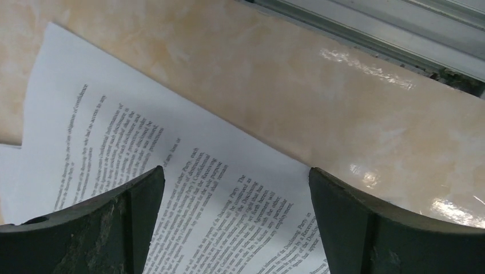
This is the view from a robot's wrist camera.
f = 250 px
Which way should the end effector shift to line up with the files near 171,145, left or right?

left

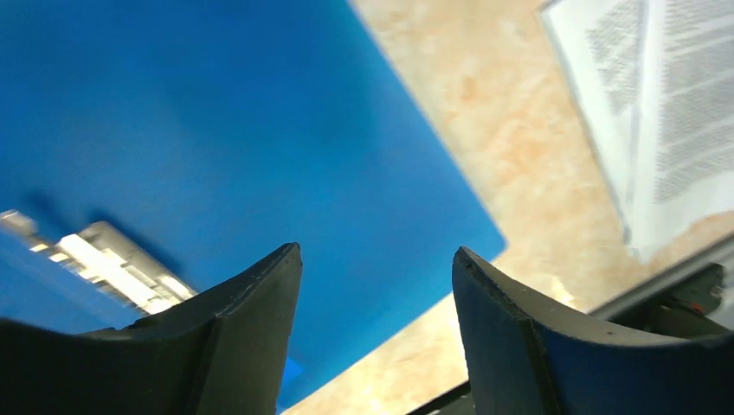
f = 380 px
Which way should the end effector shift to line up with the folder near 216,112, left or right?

left

